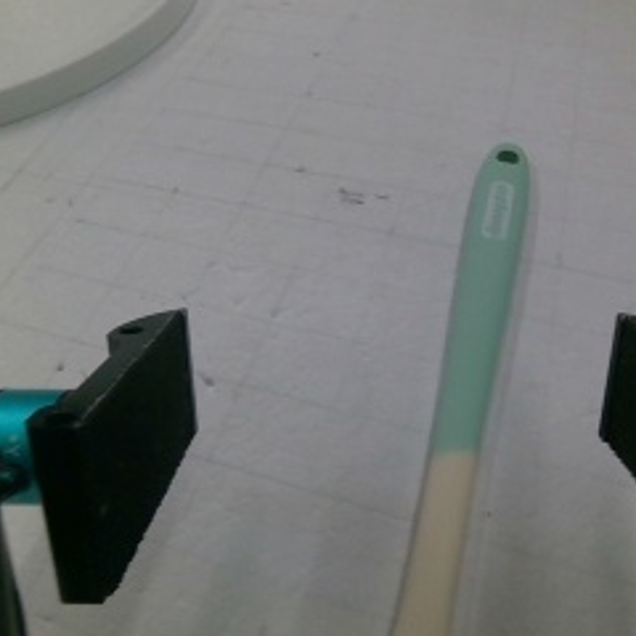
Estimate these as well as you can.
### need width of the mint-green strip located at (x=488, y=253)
roughly 1.5 centimetres

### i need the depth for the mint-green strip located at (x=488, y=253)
roughly 16.4 centimetres

